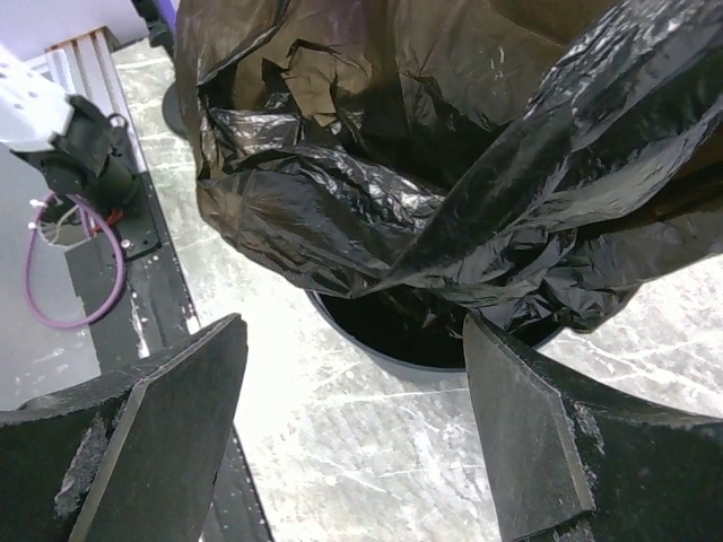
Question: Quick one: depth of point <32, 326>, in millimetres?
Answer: 522 millimetres

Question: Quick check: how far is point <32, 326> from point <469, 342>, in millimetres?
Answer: 578 millimetres

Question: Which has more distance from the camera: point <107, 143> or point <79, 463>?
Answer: point <107, 143>

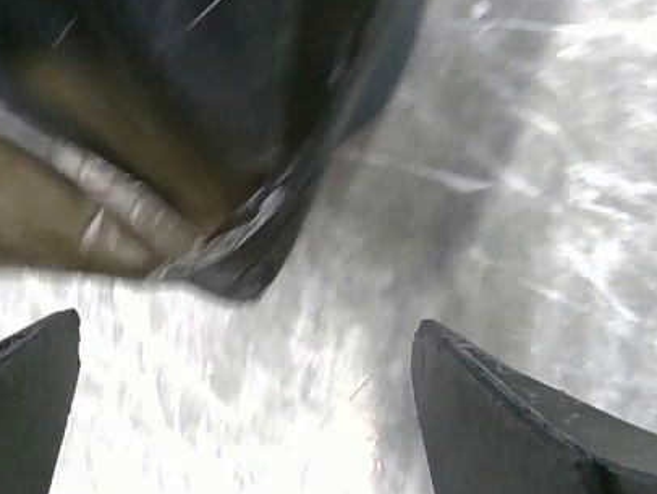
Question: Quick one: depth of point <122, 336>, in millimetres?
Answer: 334 millimetres

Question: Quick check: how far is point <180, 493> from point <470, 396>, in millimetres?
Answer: 242 millimetres

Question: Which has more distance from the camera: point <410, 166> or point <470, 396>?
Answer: point <410, 166>

